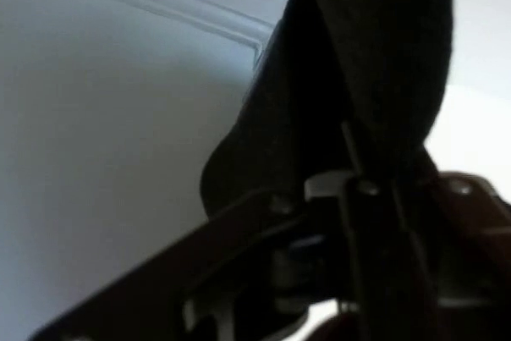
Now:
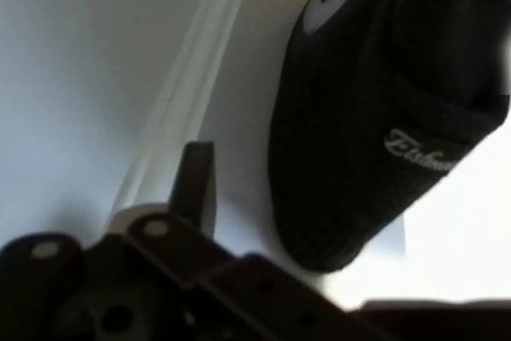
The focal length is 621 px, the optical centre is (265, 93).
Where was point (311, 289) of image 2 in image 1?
on the gripper
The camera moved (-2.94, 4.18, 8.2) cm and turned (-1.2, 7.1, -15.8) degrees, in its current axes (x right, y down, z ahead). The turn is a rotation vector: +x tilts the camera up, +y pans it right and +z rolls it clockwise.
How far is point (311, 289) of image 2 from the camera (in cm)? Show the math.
Same point in image 1: it moves with the camera, so can't triangulate
Estimated depth ≈ 9.1 cm
